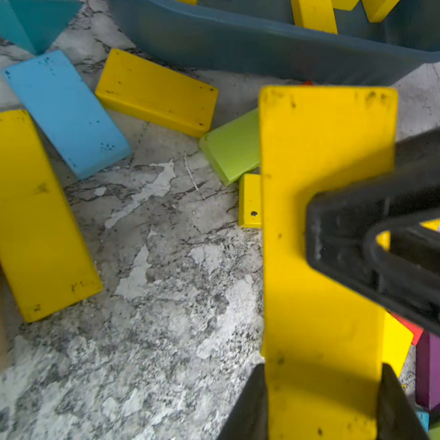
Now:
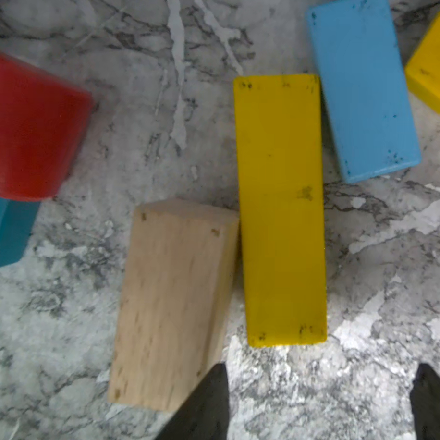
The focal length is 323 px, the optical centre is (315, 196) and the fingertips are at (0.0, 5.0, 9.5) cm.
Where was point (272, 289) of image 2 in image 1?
[35, 267]
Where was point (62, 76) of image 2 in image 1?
out of view
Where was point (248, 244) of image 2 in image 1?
out of view
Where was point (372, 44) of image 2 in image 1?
[62, 82]
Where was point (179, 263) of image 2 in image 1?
out of view
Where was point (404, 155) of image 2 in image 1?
[115, 143]
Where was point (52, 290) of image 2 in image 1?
out of view
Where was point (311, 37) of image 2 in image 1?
[12, 87]
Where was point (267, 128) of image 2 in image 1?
out of view
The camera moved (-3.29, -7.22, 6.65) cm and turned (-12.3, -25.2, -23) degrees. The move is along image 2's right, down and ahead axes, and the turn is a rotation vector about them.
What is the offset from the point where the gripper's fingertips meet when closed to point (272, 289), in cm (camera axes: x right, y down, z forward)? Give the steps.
Match in image 1: (35, 267)
Lens distortion: small
Without the rotation = (35, 267) rotated by (12.3, 25.2, 23) degrees = (229, 124)
Parallax in y = 124 - 289 = -165 px
Pixels from centre = 124 - 196 = -72 px
Depth = (focal length * move down - pixels from centre * move ahead) / parallax = (323 * (-7.22) - (-72) * 6.65) / (-165) = (-2332.06 - (-478.8)) / (-165) = -1853.26 / (-165) = 11.2 cm
Right of the camera ≈ -1.5 cm
Down from the camera ≈ 3.0 cm
Offset = (right, down, depth) - fingertips = (-1.5, 3.0, 11.2) - (0.0, 5.0, 9.5) = (-1.5, -2.0, 1.7) cm
Is that point where the fingertips would close? no
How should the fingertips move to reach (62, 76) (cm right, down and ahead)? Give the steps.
Match in image 1: out of view, so can't triangulate
Estimated depth ≈ 11.7 cm
Right of the camera ≈ -9.2 cm
Down from the camera ≈ -4.1 cm
Offset = (right, down, depth) - fingertips = (-9.2, -4.1, 11.7) - (0.0, 5.0, 9.5) = (-9.2, -9.1, 2.2) cm
Is that point where the fingertips would close? no
